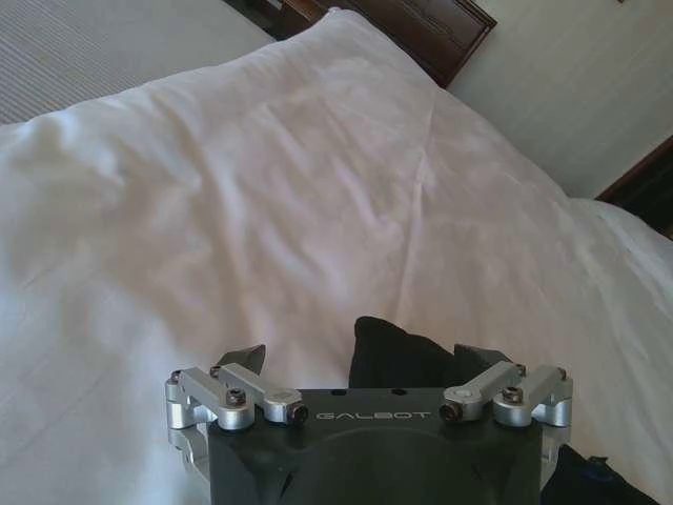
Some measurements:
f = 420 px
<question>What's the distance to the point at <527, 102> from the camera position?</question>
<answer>About 305.1 centimetres</answer>
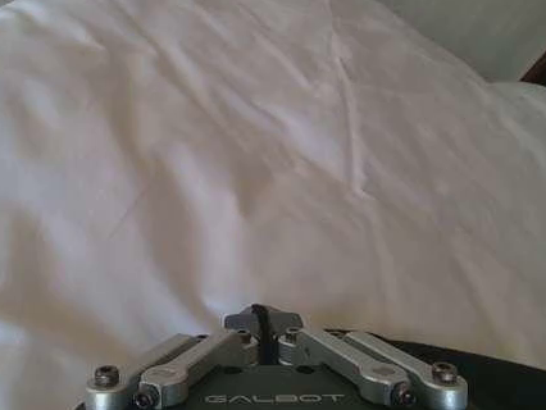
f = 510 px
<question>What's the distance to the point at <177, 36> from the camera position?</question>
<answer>About 44.7 centimetres</answer>
